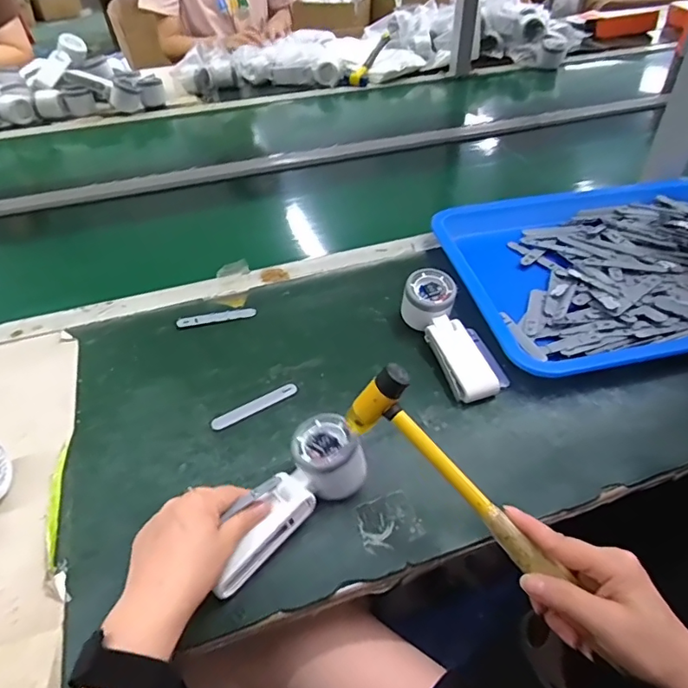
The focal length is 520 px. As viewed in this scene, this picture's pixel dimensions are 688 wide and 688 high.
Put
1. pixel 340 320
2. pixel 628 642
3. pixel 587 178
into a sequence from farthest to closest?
1. pixel 587 178
2. pixel 340 320
3. pixel 628 642

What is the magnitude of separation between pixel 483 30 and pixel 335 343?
3.916 ft

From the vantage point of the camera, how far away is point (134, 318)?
0.649 meters

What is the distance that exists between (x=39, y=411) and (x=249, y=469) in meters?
0.244

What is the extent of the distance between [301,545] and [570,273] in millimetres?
478

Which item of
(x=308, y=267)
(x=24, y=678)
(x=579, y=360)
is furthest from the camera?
(x=308, y=267)

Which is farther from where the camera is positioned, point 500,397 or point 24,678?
point 500,397

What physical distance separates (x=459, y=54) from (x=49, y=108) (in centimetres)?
97.3

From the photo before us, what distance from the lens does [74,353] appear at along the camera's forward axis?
1.993 feet

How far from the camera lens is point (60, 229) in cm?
169.9

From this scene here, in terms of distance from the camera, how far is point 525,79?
137.6 cm

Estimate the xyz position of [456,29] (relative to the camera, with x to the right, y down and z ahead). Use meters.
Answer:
(0.277, -0.778, 1.271)

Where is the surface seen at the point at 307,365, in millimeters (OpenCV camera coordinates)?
(-42, 25, 592)

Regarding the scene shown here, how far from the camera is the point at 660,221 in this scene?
2.449 ft

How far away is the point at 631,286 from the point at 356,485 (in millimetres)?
424

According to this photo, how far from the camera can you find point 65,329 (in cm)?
62.7

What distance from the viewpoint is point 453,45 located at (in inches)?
51.02

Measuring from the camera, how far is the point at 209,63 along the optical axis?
1266 millimetres

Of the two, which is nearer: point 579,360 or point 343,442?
point 343,442

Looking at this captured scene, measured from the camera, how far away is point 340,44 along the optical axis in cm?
140.9

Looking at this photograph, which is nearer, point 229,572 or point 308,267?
point 229,572

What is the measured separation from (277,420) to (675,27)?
1869 millimetres

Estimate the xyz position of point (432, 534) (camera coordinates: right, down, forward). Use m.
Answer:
(0.075, 0.162, 0.437)
